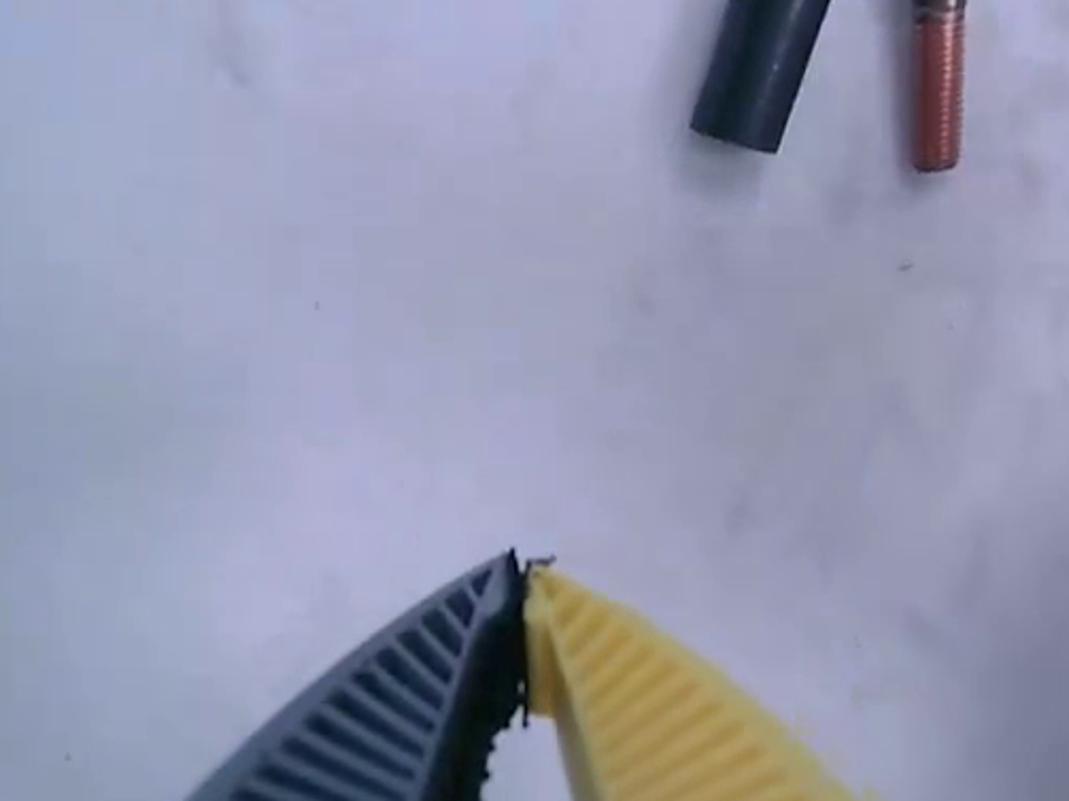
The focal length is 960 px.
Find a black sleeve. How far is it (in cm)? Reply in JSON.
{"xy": [761, 49], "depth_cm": 18.3}
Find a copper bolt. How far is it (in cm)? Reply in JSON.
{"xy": [938, 71], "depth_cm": 18.6}
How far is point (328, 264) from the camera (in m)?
0.211
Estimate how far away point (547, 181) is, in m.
0.202
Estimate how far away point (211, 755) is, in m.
0.251
